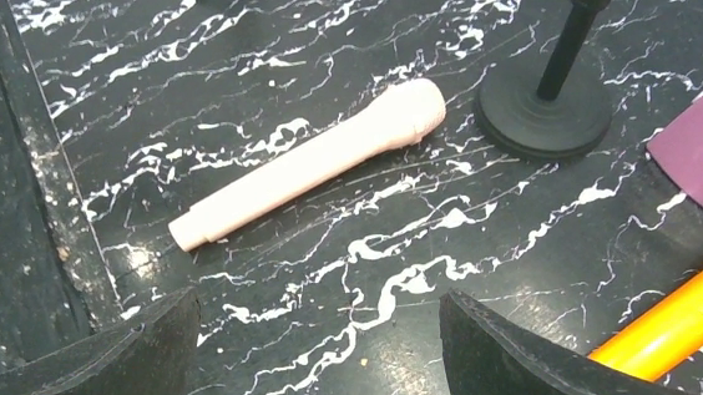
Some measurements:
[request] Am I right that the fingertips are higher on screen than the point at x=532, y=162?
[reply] No.
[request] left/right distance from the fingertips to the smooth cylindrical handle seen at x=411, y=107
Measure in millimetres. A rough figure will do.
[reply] About 70 millimetres to the right.
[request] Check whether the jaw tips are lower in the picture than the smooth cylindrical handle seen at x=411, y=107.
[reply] Yes.
